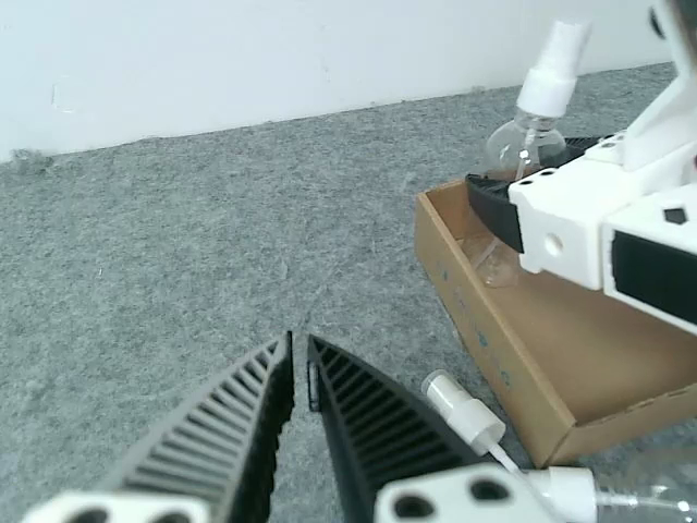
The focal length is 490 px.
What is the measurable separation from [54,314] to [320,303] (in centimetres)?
19.3

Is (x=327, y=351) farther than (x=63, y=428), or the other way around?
(x=63, y=428)

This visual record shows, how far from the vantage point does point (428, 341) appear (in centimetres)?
32.8

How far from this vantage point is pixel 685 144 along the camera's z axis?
0.193m

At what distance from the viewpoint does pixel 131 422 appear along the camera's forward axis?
302 mm

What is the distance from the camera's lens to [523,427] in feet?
0.854

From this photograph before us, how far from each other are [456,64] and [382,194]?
204 millimetres

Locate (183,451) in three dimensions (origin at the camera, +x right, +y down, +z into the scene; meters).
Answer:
(-0.029, 0.033, 0.087)

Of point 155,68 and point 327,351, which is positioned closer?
point 327,351

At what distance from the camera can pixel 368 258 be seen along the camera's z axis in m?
0.375

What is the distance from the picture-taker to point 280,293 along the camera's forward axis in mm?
361

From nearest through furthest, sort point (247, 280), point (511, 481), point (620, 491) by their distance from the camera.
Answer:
point (511, 481)
point (620, 491)
point (247, 280)

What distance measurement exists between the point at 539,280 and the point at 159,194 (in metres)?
0.320

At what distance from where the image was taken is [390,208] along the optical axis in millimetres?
406

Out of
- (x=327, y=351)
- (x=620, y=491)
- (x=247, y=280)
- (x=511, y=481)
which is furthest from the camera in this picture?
(x=247, y=280)

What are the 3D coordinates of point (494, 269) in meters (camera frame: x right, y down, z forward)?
(0.100, 0.003, 0.333)

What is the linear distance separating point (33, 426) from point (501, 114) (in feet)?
1.532

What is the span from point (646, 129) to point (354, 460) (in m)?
0.177

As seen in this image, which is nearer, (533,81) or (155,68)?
(533,81)

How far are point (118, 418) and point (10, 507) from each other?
0.070 m

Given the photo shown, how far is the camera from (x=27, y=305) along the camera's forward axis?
0.364m

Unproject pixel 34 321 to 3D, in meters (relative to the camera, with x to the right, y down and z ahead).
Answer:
(-0.224, 0.040, 0.353)

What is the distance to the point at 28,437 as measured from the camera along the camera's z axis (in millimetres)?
296
